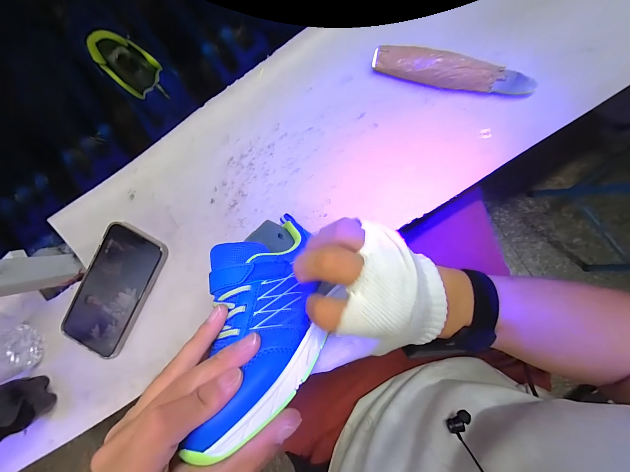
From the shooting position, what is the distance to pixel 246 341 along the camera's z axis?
0.178 metres

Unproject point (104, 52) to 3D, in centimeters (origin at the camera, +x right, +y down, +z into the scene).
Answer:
(-26.1, -22.7, 32.8)

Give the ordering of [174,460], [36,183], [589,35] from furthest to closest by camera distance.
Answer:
[36,183]
[589,35]
[174,460]

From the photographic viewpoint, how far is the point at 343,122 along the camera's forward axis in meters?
0.309

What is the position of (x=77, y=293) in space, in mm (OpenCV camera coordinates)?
(-303, 73, 339)

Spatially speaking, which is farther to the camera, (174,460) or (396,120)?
(396,120)

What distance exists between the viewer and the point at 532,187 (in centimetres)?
97.8

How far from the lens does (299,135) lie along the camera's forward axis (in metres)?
0.317

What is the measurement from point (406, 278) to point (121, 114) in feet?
1.593

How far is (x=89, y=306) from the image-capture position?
13.19 inches

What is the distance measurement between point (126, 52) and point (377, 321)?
0.416m

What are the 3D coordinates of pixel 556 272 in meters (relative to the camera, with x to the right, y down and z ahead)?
(0.906, 0.137, 0.998)

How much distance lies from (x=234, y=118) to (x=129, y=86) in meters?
0.159

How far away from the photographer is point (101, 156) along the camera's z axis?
43.0cm

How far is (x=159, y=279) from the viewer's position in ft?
1.109

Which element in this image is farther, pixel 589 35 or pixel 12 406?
pixel 12 406

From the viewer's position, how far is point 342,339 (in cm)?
20.6

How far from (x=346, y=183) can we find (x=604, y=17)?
0.983ft

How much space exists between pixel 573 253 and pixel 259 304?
1.241m

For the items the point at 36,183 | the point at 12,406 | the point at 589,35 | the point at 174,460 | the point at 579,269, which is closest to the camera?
the point at 174,460

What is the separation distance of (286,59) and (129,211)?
0.273 meters

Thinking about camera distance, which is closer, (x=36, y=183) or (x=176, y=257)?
(x=176, y=257)

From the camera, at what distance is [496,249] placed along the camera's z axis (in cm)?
44.0
